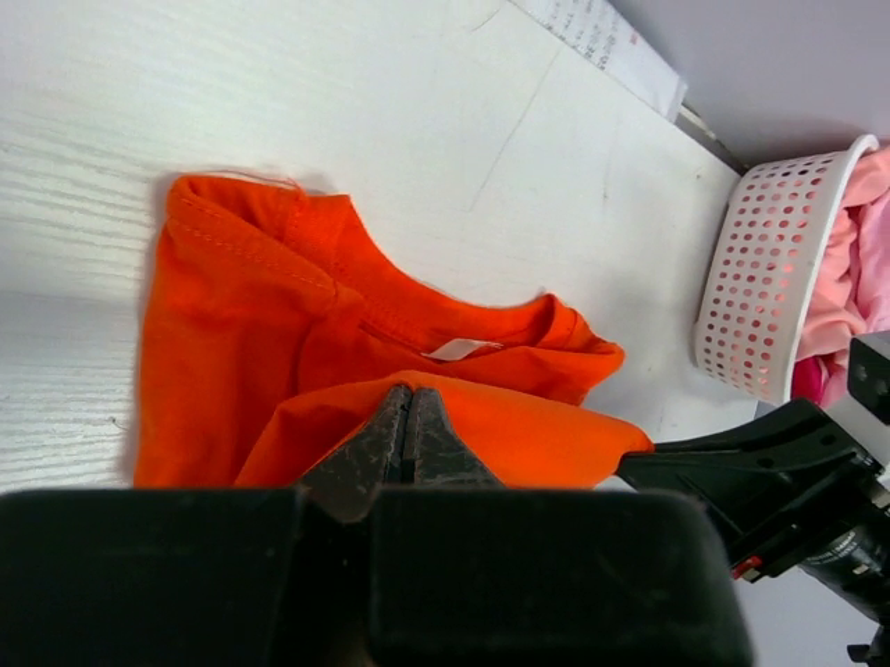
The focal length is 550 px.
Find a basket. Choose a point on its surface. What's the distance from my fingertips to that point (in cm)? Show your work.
Where the fingertips would meet: at (414, 400), depth ~ 14.9 cm
Basket: at (783, 202), depth ~ 42.6 cm
Forward = object depth - fingertip depth = 42.6 - 14.9 = 27.7 cm
Right of the fingertips ~ 28.0 cm
Down from the fingertips ~ -12.4 cm
Total distance = sqrt(forward**2 + right**2 + down**2) = sqrt(27.7**2 + 28.0**2 + (-12.4)**2) = 41.3 cm
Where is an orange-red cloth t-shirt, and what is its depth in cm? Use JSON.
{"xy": [282, 330], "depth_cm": 20.5}
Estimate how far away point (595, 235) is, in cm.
34.9
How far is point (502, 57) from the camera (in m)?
0.262
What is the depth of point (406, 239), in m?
0.248
